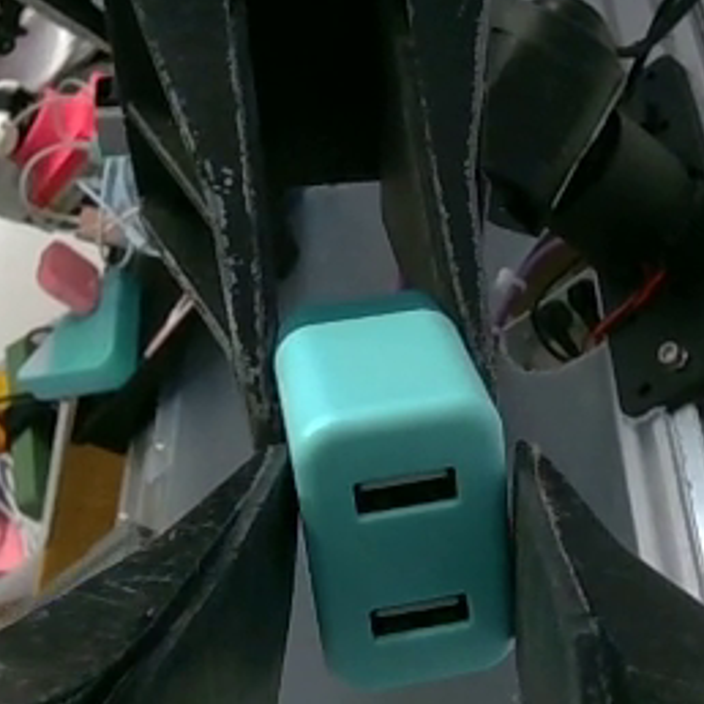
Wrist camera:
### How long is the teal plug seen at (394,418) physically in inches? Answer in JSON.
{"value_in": 2.1}

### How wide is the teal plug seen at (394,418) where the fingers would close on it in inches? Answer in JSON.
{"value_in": 1.0}

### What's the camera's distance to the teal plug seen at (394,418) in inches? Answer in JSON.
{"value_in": 5.1}

